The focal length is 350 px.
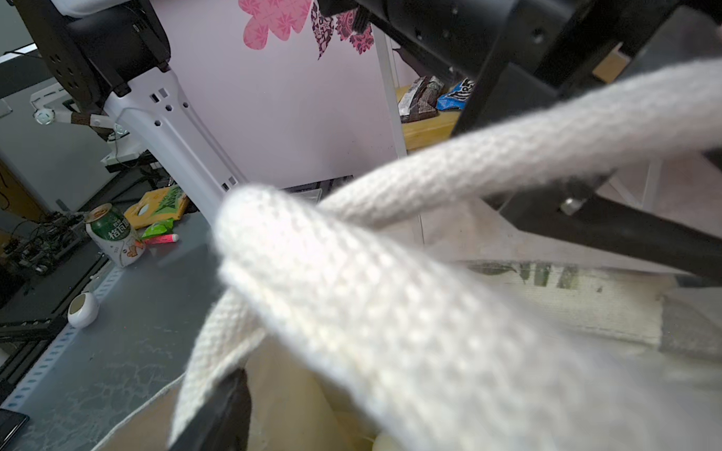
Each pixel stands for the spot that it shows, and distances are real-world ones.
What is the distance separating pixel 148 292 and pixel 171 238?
0.128 m

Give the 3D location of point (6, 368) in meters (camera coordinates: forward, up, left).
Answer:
(0.586, -0.221, 0.591)

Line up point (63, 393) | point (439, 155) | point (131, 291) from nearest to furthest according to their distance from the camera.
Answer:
point (439, 155), point (63, 393), point (131, 291)

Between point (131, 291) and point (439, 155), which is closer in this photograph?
point (439, 155)

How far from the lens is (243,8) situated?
0.543 metres

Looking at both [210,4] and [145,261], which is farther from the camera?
[145,261]

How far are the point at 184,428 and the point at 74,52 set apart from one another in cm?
31.9

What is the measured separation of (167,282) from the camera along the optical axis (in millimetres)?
635

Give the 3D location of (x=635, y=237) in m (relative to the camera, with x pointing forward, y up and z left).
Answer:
(0.105, -0.002, -0.077)

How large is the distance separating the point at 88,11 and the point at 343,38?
15.35 inches

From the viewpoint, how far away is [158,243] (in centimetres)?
72.9

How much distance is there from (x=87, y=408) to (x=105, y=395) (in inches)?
0.93

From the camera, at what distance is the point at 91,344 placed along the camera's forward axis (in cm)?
57.4

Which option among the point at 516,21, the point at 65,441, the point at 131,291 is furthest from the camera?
the point at 131,291

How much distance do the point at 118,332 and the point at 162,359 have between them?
13.2 cm

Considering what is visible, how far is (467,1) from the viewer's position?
4.39 inches

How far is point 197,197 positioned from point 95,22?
16.5cm

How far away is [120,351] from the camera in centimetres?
54.6

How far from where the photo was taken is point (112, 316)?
61.1cm

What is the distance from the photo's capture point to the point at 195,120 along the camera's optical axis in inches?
13.38

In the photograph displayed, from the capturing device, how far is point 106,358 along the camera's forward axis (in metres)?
0.542

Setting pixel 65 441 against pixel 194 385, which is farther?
pixel 65 441

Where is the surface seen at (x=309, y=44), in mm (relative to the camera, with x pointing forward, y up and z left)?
(571, 292, 90)
